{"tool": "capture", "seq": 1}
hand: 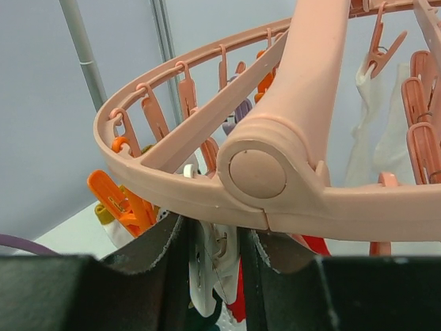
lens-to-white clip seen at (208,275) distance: 0.133 m.
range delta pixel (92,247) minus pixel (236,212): 0.583 m.
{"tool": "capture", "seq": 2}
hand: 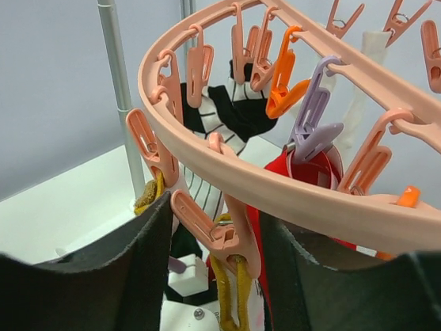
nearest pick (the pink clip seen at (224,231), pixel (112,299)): Pixel (112,299).
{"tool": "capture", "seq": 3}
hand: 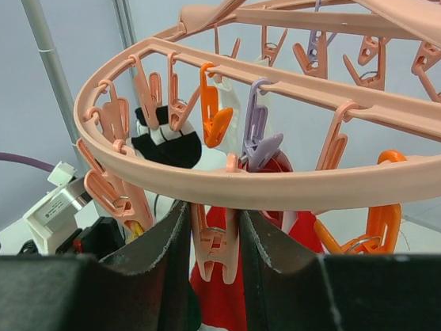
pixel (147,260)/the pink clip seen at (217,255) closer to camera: Pixel (147,260).
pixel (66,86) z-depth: 0.445 m.
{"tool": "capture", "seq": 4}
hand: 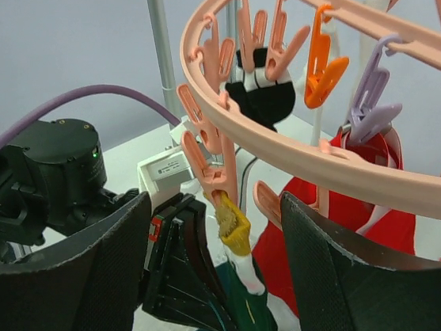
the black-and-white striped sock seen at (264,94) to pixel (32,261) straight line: 0.252 m.
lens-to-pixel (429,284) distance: 0.046 m.
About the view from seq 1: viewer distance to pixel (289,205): 0.089 m.
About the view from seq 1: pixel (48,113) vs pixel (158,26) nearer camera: Pixel (48,113).
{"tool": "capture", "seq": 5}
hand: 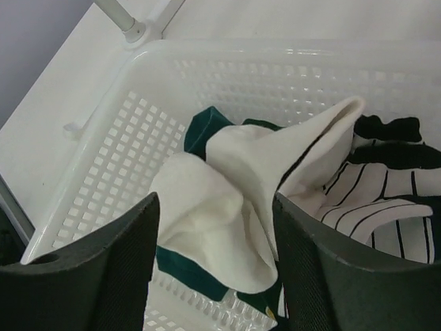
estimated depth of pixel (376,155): 0.223 m.
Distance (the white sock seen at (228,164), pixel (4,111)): 0.637 m.
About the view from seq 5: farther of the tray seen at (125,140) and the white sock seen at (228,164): The tray.
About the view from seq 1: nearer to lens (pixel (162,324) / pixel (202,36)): Pixel (162,324).
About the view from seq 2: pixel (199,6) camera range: 0.833 m.
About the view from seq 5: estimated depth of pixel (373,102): 0.214 m.
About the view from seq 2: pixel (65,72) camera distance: 0.708 m.
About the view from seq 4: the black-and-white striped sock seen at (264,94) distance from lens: 0.292 m.
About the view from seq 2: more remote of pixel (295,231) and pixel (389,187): Pixel (389,187).
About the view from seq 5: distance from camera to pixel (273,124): 0.293 m.
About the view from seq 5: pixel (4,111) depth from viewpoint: 0.651 m.
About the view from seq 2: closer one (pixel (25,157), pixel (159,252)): Pixel (159,252).
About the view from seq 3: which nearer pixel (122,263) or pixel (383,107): Pixel (122,263).
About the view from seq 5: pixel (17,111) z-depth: 0.601 m.
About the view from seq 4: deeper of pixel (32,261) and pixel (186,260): Pixel (186,260).
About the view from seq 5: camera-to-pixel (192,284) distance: 0.260 m.
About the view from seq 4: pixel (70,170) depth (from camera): 0.231 m.
